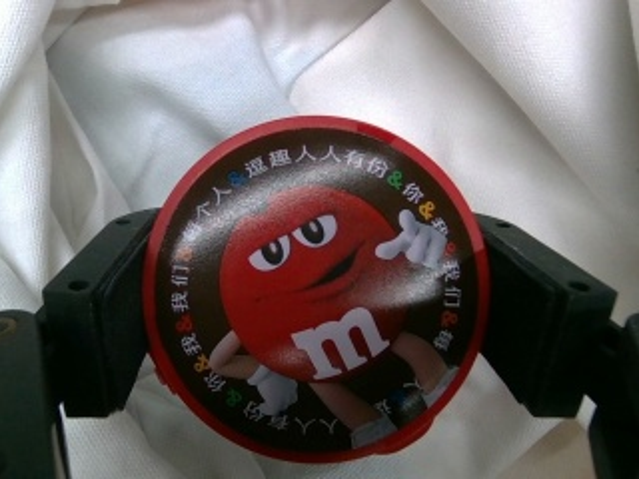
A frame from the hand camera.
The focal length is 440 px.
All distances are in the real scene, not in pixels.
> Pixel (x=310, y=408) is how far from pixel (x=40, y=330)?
4 centimetres
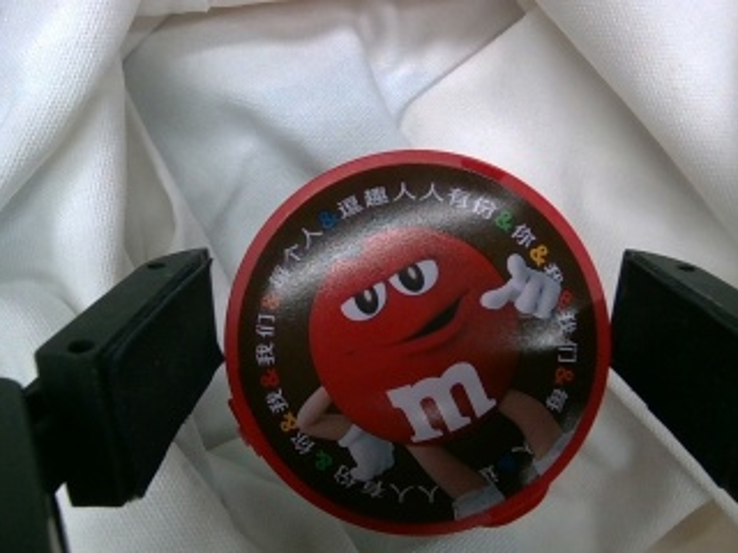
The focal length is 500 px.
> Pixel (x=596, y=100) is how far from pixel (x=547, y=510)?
12 centimetres
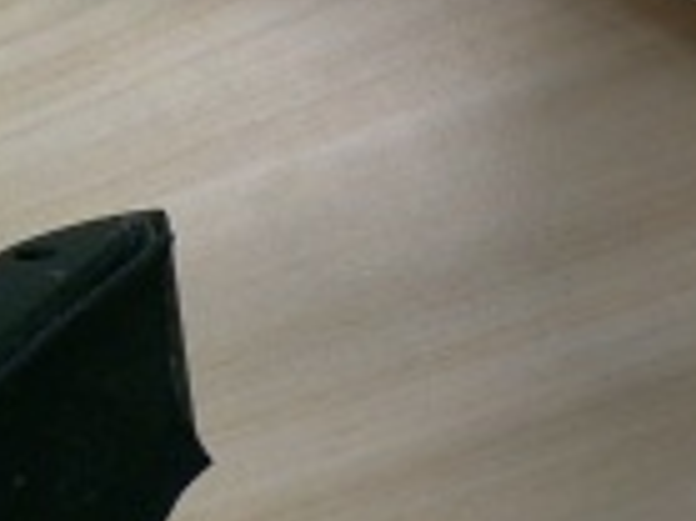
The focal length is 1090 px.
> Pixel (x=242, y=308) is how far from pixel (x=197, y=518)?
3 centimetres
